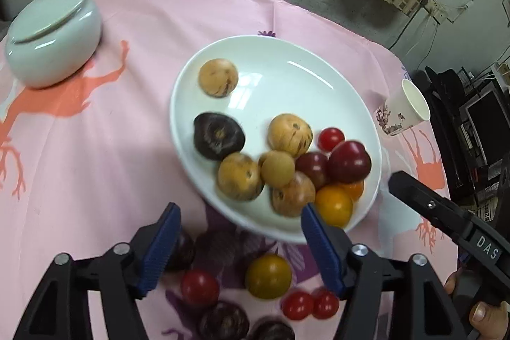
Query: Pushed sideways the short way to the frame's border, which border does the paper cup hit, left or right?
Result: right
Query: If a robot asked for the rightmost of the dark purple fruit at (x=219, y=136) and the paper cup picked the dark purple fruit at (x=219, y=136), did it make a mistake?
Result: yes
